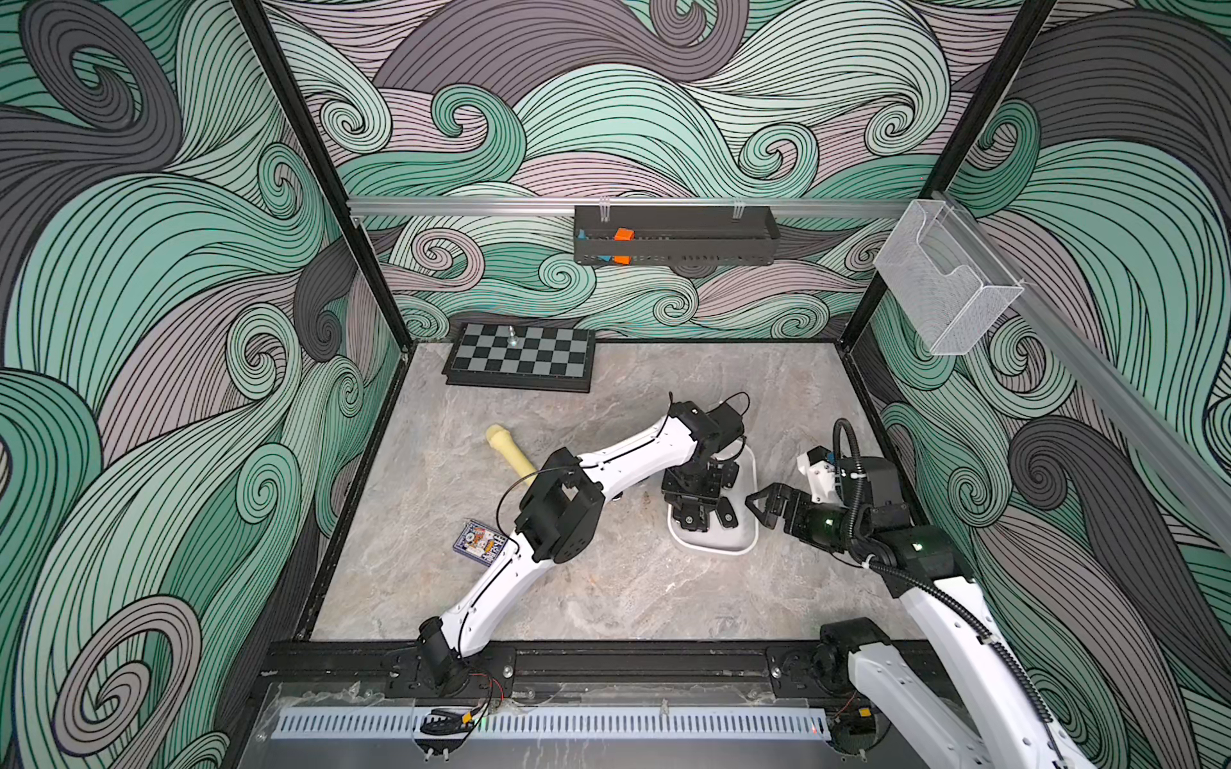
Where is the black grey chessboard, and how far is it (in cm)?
(484, 354), 115.5 cm
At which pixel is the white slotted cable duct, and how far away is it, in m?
(806, 721), 0.709 m
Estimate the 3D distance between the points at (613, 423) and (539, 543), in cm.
48.4
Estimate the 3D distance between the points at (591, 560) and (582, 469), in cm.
36.1
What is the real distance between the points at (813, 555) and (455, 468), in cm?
73.4
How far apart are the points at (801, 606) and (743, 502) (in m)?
0.205
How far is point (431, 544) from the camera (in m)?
0.894
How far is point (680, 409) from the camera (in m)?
0.706
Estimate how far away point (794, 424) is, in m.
1.086
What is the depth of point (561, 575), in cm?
85.3
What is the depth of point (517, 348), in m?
1.179
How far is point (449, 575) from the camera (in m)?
0.853
